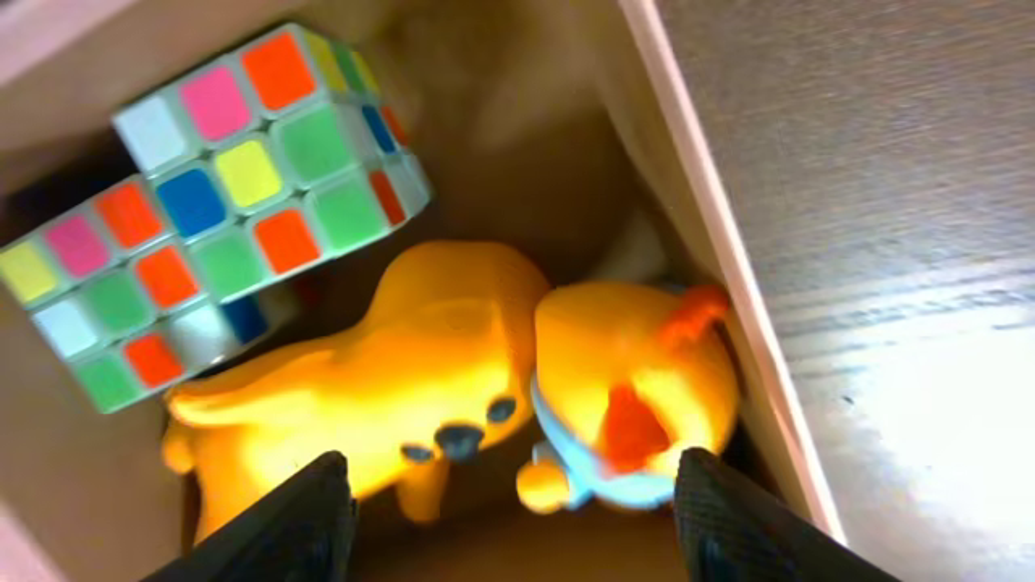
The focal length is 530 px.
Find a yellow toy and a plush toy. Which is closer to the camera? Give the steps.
Yellow toy: pixel (400, 393), depth: about 14.4 cm
Plush toy: pixel (634, 388), depth: about 12.0 cm
Comparison: 12.0 < 14.4
Closer: plush toy
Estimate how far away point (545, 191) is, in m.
0.187
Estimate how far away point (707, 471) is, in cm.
8.4
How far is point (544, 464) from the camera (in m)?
0.137
